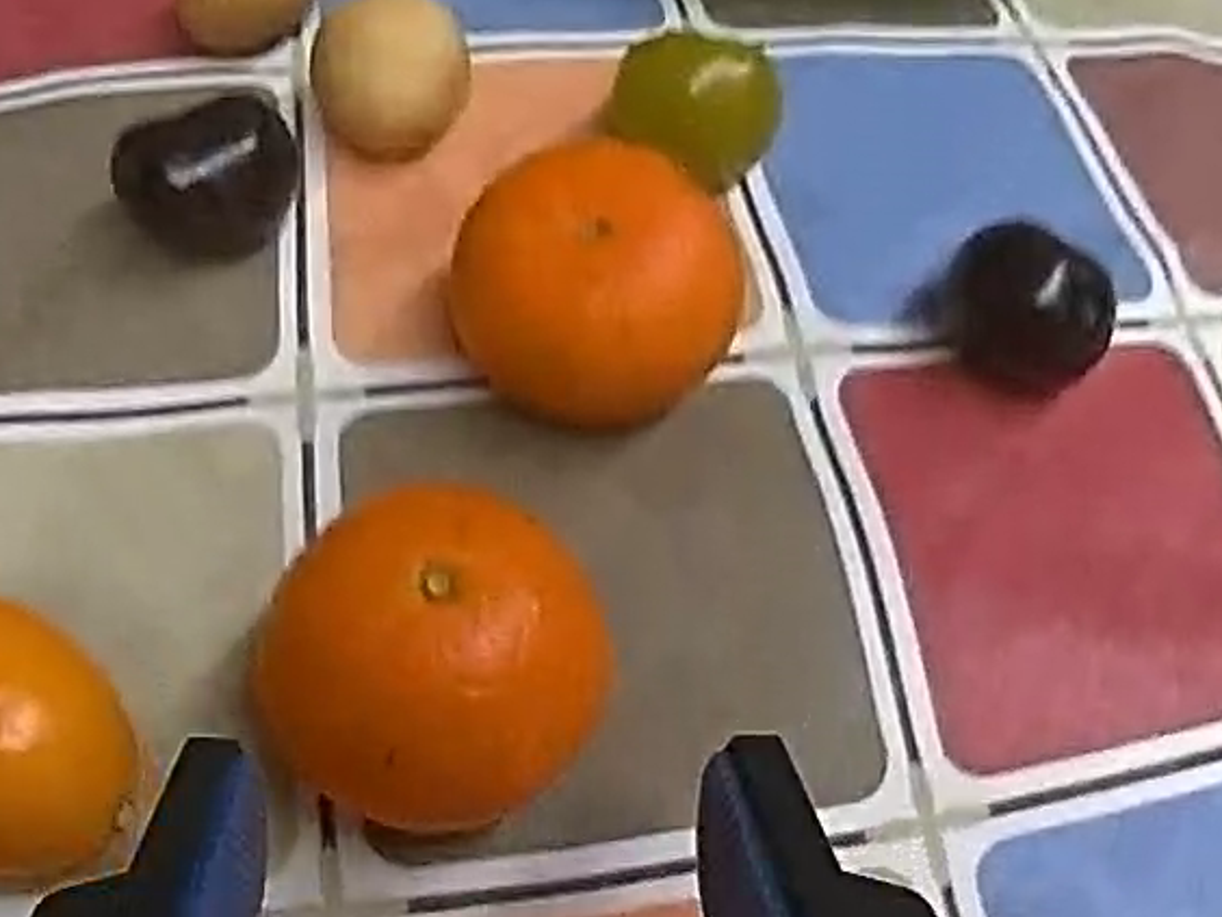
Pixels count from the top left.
How far away does the small orange fruit at pixel 432,675 sit from the point where this was shot (centimetres)?
Answer: 13.9 cm
Let's figure out how wide the small orange fruit at pixel 432,675 is. In centimetres, please.
Answer: 3.8 cm
